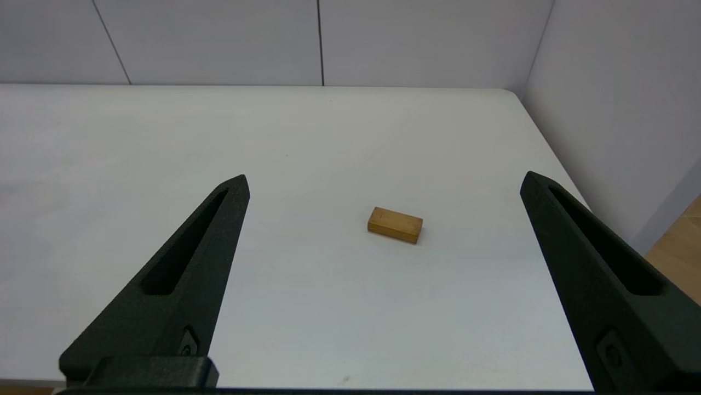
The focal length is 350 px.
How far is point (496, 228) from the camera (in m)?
0.390
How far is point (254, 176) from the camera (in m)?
0.465
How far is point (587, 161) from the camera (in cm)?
46.4
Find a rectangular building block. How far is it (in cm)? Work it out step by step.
Pixel: (395, 224)
Opposite edges: (369, 218), (420, 232)
Size in the image = √((420 - 369)² + (232 - 218)²) = 53 px
True size ≈ 5.6 cm
Depth = focal length · true size / size in the image = 350 · 5.6 / 53 = 37.0 cm
